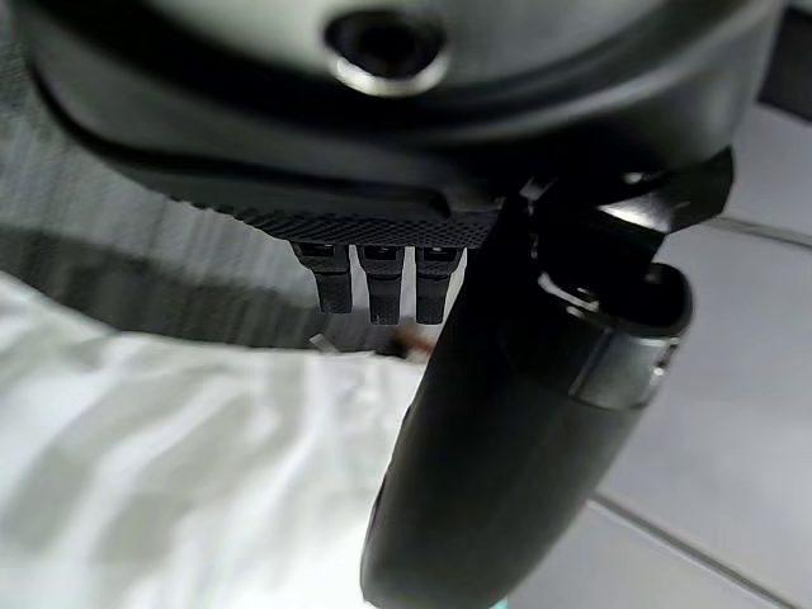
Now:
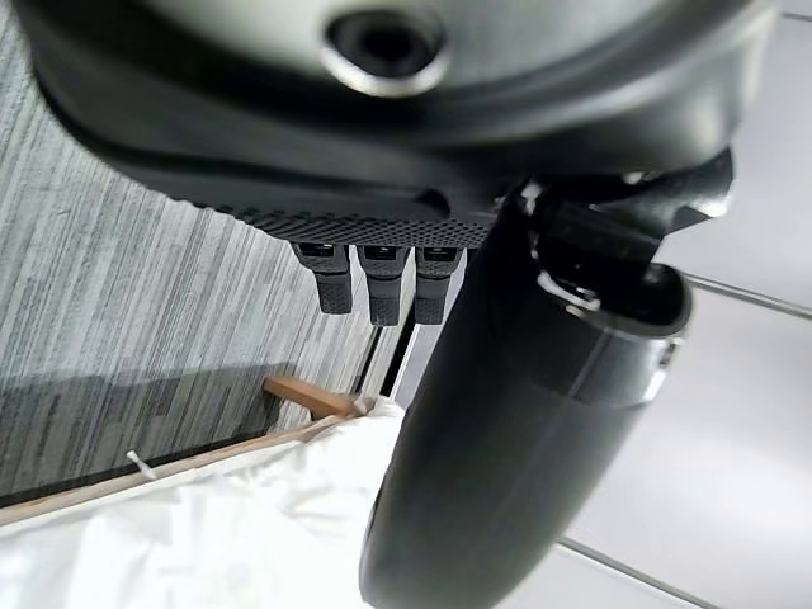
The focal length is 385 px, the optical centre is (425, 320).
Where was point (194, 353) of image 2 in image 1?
hidden
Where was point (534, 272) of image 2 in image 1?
on the gripper
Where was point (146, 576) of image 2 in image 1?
[332, 412]
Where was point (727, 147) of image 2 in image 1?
on the gripper
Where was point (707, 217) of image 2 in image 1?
on the gripper
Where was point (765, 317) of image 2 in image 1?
out of view
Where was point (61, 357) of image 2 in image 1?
[235, 264]
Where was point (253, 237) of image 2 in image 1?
hidden
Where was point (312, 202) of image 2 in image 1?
on the gripper
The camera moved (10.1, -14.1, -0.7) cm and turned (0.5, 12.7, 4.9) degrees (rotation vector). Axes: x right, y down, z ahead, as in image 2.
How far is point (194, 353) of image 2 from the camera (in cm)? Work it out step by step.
Match in image 1: hidden, so can't triangulate
Estimated depth ≈ 102.7 cm
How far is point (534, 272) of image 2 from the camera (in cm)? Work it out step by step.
Match in image 1: it moves with the camera, so can't triangulate
Estimated depth ≈ 5.5 cm
